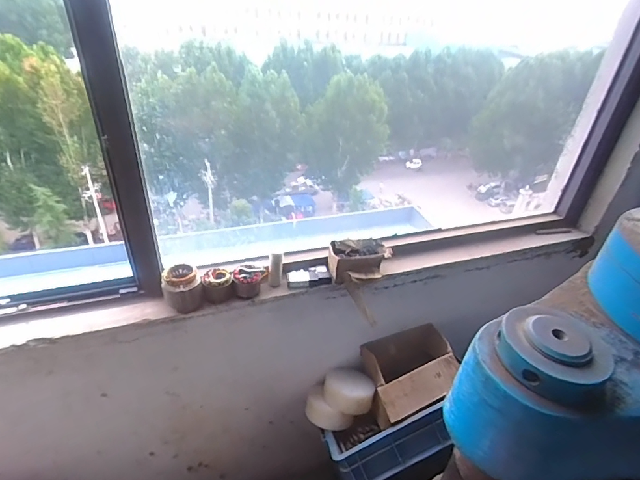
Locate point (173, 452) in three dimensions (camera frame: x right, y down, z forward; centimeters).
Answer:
(-44.7, 64.7, 119.4)

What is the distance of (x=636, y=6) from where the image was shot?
114.4 cm

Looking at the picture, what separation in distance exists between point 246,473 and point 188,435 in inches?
13.44

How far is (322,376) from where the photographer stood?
1.24 metres

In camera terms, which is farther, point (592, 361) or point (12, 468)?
point (12, 468)

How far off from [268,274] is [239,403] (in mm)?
452

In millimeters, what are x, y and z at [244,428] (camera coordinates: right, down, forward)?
(-244, 607, 1263)

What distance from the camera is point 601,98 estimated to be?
1.31 meters

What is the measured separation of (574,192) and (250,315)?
1228 mm

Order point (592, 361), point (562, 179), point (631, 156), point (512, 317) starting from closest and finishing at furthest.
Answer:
point (592, 361) < point (512, 317) < point (631, 156) < point (562, 179)

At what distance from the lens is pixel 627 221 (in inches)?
15.80

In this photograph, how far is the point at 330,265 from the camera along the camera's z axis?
3.503 feet

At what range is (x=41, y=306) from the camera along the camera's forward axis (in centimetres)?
88.9

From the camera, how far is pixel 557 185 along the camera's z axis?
4.801 ft

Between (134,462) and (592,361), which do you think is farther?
(134,462)

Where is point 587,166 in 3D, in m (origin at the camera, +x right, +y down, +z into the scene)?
(0.948, -0.259, 1.388)

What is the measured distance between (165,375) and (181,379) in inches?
2.01

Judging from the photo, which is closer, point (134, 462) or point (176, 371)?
point (176, 371)

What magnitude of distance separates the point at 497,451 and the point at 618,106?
4.692 feet

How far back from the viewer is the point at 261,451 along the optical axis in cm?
134.9

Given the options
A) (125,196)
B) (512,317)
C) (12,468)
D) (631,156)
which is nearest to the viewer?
(512,317)

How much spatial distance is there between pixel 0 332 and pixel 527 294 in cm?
149.3

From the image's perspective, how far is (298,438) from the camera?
1346 millimetres
